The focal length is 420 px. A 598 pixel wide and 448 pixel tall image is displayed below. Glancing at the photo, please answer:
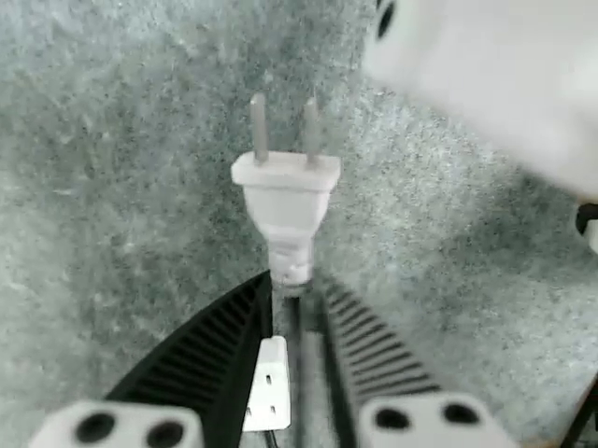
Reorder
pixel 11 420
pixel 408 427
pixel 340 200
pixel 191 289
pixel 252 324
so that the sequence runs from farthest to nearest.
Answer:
pixel 11 420 → pixel 191 289 → pixel 340 200 → pixel 252 324 → pixel 408 427

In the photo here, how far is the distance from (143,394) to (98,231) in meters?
0.127

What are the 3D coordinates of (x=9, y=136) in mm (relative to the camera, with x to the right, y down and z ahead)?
(-119, -36, 174)

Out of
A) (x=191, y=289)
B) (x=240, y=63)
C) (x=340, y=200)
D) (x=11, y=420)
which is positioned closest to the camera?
(x=240, y=63)

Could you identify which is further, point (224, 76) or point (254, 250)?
point (254, 250)

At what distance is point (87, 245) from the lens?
7.60 inches

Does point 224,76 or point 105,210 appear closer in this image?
point 224,76

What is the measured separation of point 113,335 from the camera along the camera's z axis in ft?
0.703

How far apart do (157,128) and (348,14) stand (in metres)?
0.084

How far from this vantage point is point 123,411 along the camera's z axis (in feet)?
0.241

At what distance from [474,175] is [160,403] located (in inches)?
5.65

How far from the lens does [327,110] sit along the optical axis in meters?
0.163

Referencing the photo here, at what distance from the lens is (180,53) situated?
15.5 cm

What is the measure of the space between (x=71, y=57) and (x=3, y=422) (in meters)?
0.221

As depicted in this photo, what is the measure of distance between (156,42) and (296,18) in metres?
0.051

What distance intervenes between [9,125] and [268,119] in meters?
0.106

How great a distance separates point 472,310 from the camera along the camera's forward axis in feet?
0.653

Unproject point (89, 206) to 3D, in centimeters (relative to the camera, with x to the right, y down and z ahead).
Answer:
(-9.1, -0.8, 18.4)

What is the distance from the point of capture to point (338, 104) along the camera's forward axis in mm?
162

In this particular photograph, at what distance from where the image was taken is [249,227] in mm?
185

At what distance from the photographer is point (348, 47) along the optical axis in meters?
0.153

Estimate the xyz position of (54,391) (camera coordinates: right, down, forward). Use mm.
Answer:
(-135, 93, 235)
